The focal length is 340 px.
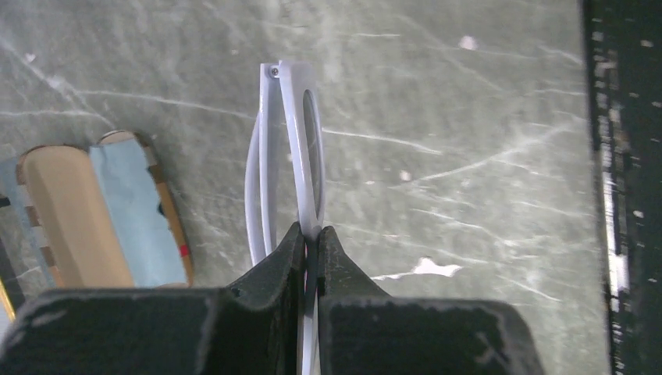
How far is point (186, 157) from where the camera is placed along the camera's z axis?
30.4cm

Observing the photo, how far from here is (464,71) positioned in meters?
0.247

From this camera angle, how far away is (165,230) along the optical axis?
29.3cm

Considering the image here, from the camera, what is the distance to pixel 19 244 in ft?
1.193

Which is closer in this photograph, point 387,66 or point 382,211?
point 387,66

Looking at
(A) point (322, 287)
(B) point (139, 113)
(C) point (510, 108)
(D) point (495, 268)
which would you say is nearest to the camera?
(A) point (322, 287)

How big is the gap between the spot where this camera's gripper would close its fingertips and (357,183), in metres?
0.136

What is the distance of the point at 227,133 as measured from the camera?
29.2 centimetres

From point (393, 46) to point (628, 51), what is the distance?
6.16 inches

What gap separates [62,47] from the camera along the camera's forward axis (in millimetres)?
303

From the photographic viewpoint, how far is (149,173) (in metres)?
0.286

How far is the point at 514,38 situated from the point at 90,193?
362 mm

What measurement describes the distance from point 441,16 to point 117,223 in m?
0.315

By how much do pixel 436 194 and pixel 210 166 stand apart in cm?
19.7

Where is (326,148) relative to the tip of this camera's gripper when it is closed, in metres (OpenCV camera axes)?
(0.003, -0.052, 0.129)

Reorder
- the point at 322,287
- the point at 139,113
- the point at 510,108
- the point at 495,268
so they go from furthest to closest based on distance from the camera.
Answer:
the point at 139,113 → the point at 495,268 → the point at 510,108 → the point at 322,287

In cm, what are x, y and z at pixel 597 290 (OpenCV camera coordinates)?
(21.1, 7.9, 26.3)

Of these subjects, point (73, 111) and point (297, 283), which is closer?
point (297, 283)

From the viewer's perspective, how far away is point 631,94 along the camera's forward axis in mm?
229

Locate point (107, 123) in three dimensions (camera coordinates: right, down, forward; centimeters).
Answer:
(-20.8, -6.1, 31.2)

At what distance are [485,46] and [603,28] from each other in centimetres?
7.4

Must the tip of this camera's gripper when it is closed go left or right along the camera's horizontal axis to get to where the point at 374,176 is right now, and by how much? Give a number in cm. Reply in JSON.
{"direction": "right", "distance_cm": 4.2}

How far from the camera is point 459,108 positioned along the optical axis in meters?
0.253

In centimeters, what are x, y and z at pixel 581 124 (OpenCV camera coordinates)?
(18.1, -4.7, 24.0)

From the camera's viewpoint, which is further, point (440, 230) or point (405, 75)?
point (440, 230)

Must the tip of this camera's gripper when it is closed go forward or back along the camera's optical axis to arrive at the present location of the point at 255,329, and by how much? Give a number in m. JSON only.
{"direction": "back", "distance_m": 0.103}

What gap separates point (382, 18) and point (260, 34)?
0.097m
